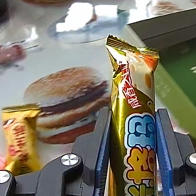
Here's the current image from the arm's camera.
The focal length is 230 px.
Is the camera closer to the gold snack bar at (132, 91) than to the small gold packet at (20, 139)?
yes
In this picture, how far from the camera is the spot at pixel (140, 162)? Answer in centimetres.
9.9 cm
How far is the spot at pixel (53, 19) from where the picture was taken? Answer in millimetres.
297 mm
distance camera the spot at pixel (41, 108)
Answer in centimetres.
22.0 cm
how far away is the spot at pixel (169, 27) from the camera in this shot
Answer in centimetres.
27.8 cm
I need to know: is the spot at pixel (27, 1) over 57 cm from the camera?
no
